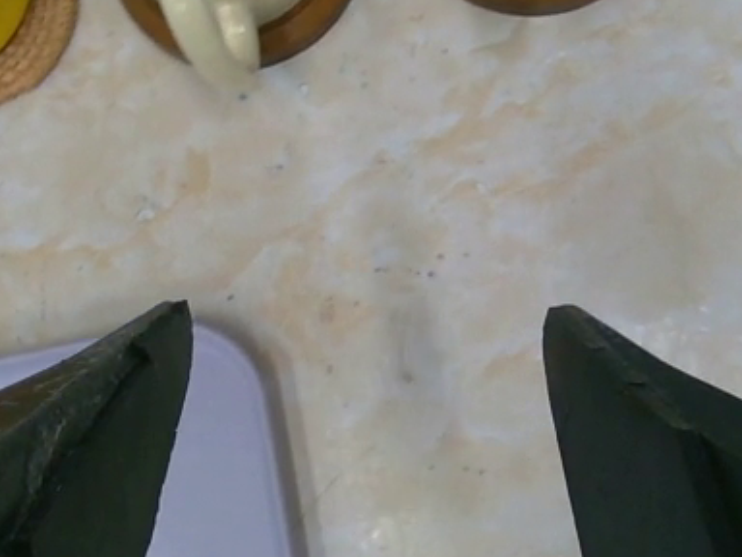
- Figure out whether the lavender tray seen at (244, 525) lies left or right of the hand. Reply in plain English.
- With the gripper as reference, the lavender tray seen at (244, 525) sits to the left.
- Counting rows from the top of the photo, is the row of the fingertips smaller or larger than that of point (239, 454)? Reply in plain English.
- The row number is smaller for the fingertips.
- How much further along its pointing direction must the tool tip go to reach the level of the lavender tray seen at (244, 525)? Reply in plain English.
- The gripper's remaining advance to be level with the lavender tray seen at (244, 525) is 1.5 cm.
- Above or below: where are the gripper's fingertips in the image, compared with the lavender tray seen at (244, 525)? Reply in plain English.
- In the image, the gripper's fingertips are above the lavender tray seen at (244, 525).
